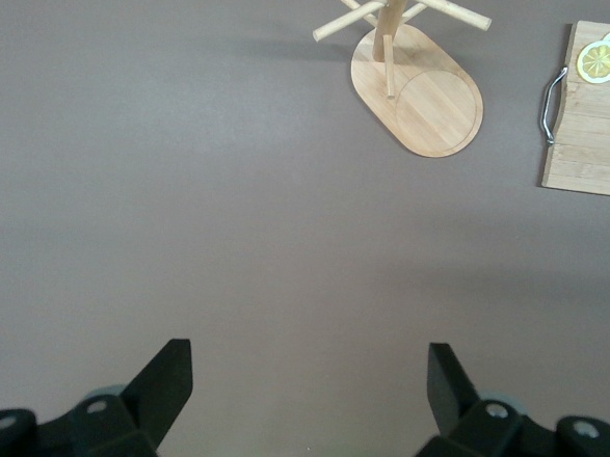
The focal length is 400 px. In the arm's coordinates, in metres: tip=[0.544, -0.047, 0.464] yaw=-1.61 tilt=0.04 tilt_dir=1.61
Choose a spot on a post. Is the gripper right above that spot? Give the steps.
Post: at (391, 10)
Spot straight below the gripper: (340, 224)
Error right in the picture ≈ 0.058 m
Error up in the picture ≈ 0.235 m
Picture right, in the arm's axes = (cos(yaw), sin(yaw)) = (cos(-1.61), sin(-1.61)) = (-0.039, -0.999)
Picture up, in the arm's axes = (-sin(yaw), cos(yaw)) = (0.999, -0.039)
Move = error right * picture right + error up * picture up = 0.058 * (-0.039, -0.999) + 0.235 * (0.999, -0.039) = (0.233, -0.067) m
Target = tip + move = (0.544, -0.047) + (0.233, -0.067) = (0.777, -0.114) m
Length of the move = sqrt(0.233^2 + (-0.067)^2) = 0.242 m
Lined up (within 0.02 m)? 0.242 >= 0.02, so no
